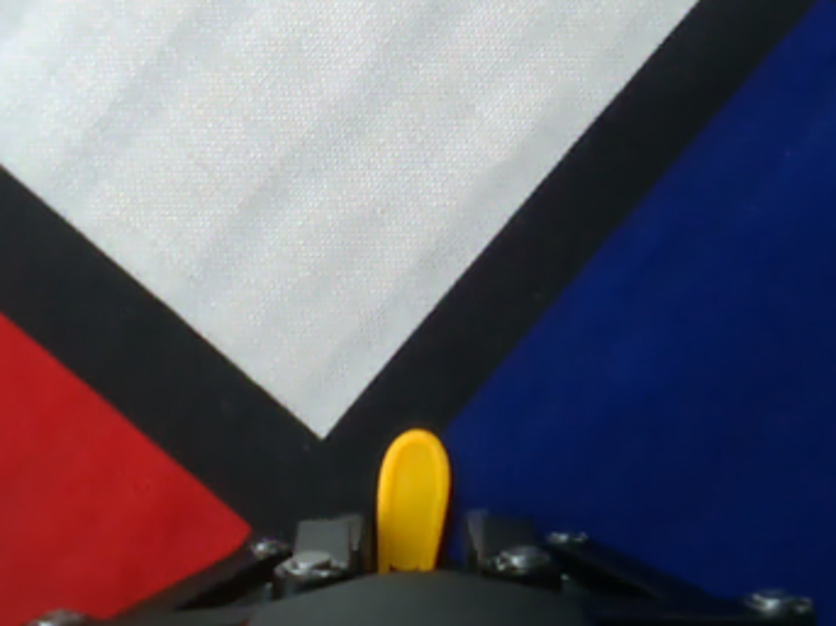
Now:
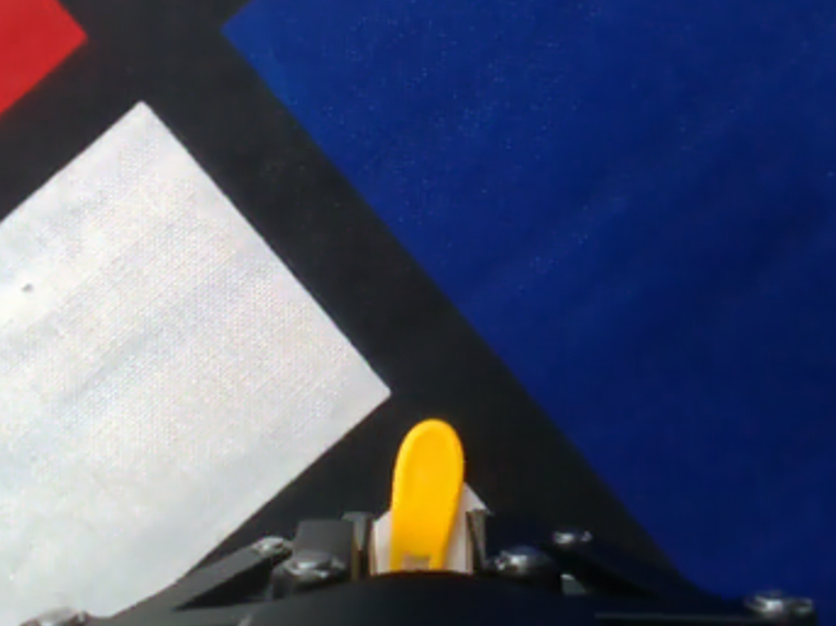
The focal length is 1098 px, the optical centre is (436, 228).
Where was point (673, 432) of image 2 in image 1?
out of view
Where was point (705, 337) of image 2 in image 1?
out of view
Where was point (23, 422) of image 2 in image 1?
out of view
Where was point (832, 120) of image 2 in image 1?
out of view
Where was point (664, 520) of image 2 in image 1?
out of view
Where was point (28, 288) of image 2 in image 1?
out of view
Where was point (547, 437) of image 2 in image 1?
out of view
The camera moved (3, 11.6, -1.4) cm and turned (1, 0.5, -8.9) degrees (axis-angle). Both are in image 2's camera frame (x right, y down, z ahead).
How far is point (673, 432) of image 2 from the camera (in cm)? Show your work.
Same point in image 1: out of view, so can't triangulate
Depth by eye ≈ 27.0 cm
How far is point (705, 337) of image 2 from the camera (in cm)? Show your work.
Same point in image 1: out of view, so can't triangulate
Depth by eye ≈ 27.0 cm
